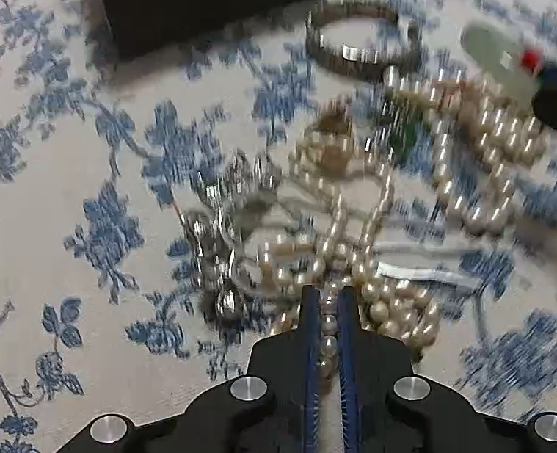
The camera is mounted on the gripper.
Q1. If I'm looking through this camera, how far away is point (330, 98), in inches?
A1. 7.6

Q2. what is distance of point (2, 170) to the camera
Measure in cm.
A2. 18.3

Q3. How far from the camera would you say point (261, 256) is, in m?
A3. 0.149

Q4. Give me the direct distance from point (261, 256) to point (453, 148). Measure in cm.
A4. 9.0

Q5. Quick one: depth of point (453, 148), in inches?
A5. 6.8

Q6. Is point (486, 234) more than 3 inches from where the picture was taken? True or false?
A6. true

